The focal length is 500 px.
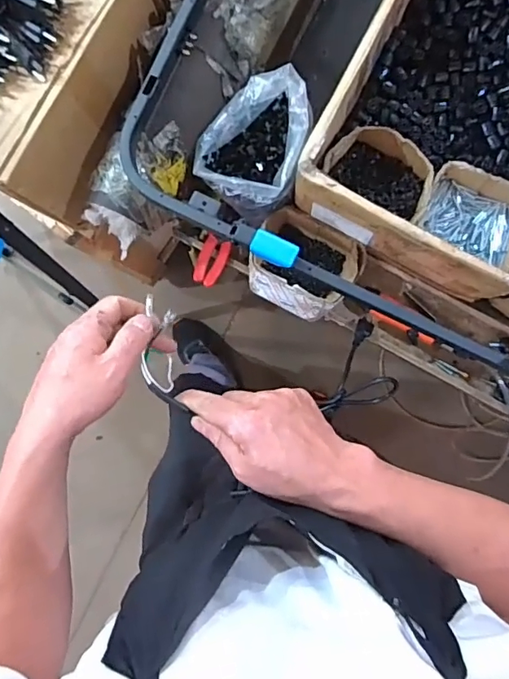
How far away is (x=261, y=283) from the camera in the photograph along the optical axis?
789 mm

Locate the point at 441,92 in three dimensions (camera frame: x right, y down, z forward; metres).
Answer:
(0.302, -0.398, 0.806)

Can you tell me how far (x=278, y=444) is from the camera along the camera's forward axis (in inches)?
16.11

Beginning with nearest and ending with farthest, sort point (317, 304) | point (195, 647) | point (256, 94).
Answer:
point (195, 647) → point (256, 94) → point (317, 304)

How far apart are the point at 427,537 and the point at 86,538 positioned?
1345 mm

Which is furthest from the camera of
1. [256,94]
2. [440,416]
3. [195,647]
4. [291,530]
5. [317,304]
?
[440,416]

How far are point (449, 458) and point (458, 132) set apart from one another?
861 millimetres

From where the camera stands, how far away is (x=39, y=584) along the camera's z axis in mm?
431

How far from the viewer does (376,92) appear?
79.3cm

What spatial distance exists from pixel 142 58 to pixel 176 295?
863 millimetres

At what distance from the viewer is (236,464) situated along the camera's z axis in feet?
1.415

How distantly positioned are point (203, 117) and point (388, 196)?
1.018ft

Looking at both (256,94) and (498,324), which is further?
(498,324)

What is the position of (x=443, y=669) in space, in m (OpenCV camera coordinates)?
(0.103, 0.179, 0.272)

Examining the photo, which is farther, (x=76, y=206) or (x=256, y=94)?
(x=76, y=206)

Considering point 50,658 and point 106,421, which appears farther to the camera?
point 106,421

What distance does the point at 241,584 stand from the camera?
0.353m

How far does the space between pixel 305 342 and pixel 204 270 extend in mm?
759

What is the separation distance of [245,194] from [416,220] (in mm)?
258

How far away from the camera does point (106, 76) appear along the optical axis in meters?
0.682

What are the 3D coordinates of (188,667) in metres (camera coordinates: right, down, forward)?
(-0.038, 0.189, 0.288)

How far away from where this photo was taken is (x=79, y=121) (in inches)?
26.70

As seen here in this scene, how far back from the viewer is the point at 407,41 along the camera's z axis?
0.786 metres
